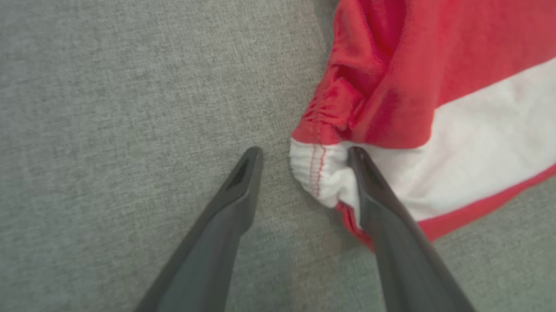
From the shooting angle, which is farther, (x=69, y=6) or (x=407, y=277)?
(x=69, y=6)

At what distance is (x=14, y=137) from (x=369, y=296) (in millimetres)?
141

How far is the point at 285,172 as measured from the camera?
3.94 inches

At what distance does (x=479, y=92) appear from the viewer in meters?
0.105

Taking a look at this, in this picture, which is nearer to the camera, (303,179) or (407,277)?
(407,277)

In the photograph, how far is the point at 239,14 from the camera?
0.109 meters

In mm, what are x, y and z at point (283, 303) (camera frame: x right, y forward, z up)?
(2, 95, -53)

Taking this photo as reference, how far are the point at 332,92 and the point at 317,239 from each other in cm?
5.5

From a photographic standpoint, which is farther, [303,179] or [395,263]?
[303,179]

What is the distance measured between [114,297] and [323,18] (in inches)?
5.24

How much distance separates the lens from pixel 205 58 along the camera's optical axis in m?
0.104

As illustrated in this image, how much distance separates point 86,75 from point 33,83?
0.75 inches

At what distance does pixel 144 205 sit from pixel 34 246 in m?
0.037

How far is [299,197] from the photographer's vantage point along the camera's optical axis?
99mm

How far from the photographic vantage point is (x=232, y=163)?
98 mm

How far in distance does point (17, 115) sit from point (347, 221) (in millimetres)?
126

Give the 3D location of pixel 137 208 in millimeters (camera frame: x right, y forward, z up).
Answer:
(-48, 94, -18)

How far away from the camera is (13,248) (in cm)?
8.8

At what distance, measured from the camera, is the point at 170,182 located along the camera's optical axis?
9.6cm

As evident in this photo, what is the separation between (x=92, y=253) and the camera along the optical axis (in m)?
0.090

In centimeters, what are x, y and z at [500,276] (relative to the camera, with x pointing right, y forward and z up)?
(9.7, 10.7, -5.3)
